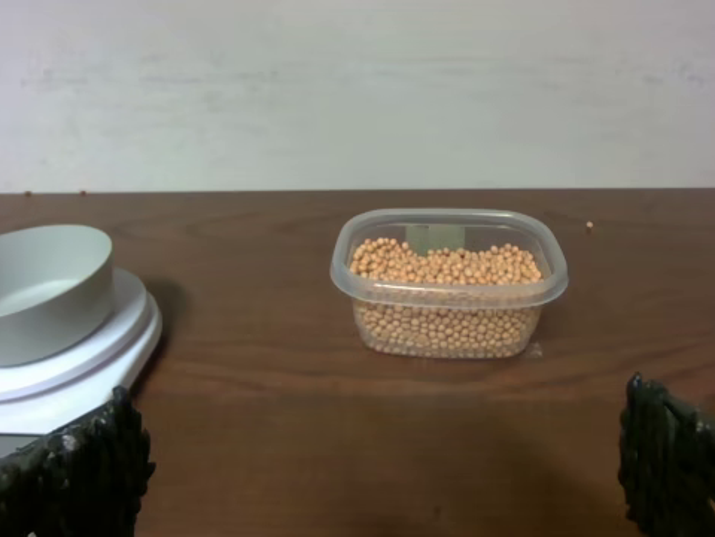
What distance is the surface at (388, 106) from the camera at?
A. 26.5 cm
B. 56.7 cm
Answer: B. 56.7 cm
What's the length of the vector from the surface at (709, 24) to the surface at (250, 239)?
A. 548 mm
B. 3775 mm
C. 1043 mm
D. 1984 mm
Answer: A. 548 mm
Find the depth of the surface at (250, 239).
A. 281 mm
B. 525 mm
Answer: B. 525 mm
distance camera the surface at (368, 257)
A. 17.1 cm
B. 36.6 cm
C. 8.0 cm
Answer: B. 36.6 cm
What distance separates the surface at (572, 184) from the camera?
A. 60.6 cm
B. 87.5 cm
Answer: A. 60.6 cm
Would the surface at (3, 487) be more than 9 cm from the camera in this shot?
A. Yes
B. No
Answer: B. No
